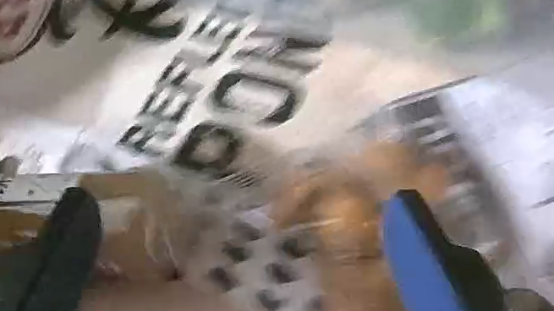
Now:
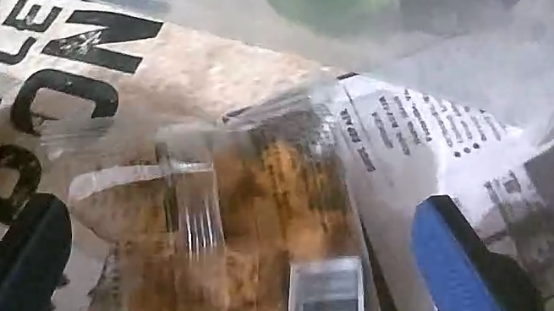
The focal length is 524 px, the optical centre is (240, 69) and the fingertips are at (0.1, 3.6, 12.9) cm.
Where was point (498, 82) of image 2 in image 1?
out of view
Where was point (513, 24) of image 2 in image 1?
out of view
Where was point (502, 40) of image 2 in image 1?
out of view
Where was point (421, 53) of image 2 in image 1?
[521, 64]
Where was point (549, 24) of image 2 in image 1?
out of view
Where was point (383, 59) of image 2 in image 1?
[494, 68]
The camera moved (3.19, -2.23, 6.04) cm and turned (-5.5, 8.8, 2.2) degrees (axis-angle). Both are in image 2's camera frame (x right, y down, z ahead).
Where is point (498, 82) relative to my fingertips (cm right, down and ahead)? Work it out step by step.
Same point in image 1: out of view, so can't triangulate
Depth: about 14.8 cm
Right of the camera: about 8.0 cm
Down from the camera: about 0.4 cm
Offset = (right, down, depth) - fingertips = (8.0, 0.4, 14.8) - (0.1, 3.6, 12.9) = (7.9, -3.2, 1.9) cm
Would the fingertips close on that exact spot? no
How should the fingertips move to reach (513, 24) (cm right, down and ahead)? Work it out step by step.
Same point in image 1: out of view, so can't triangulate
Depth: about 12.8 cm
Right of the camera: about 7.4 cm
Down from the camera: about -1.2 cm
Offset = (right, down, depth) - fingertips = (7.4, -1.2, 12.8) - (0.1, 3.6, 12.9) = (7.3, -4.8, -0.1) cm
Would the fingertips close on that exact spot? no
